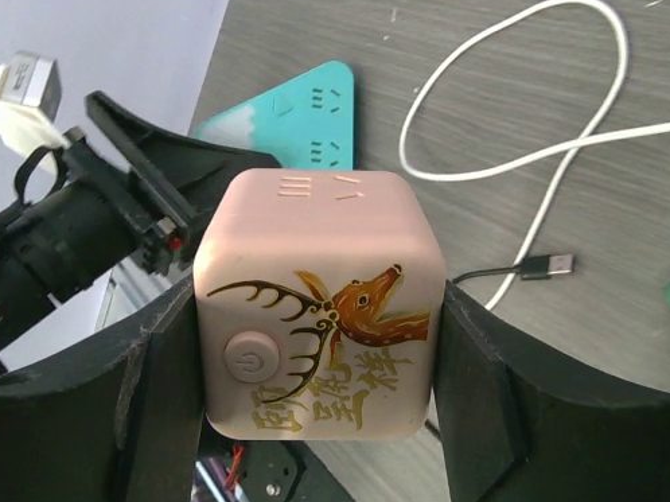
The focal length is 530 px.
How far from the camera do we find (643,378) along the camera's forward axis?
0.867 ft

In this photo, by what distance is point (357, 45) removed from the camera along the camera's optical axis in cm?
41.2

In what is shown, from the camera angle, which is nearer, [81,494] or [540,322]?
[81,494]

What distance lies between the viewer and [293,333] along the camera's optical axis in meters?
0.114

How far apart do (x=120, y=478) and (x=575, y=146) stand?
282mm

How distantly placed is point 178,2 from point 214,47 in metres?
0.071

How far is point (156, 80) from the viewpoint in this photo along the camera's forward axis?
0.612 m

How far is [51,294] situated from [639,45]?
34.5 centimetres

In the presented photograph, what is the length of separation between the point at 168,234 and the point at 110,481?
9.18 inches

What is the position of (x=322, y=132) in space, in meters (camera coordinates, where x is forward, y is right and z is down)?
(0.386, -0.009, -0.088)

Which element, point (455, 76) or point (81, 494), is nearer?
point (81, 494)

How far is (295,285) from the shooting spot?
0.362ft

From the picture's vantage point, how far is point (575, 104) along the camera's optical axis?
29.2 centimetres

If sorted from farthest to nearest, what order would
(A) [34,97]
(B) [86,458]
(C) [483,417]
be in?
1. (A) [34,97]
2. (C) [483,417]
3. (B) [86,458]

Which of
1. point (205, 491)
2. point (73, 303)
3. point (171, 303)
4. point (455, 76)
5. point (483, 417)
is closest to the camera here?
point (483, 417)

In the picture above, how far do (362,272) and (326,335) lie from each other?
1.7 cm

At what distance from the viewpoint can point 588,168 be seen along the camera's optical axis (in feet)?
0.940

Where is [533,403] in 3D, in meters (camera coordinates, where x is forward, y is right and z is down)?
(0.073, 0.027, 0.021)

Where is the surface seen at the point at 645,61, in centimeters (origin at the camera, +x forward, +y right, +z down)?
(26.8, 16.2, -9.9)

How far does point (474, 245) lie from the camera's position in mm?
333

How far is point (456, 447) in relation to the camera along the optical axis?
11.5 centimetres

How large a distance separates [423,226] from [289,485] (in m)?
0.370
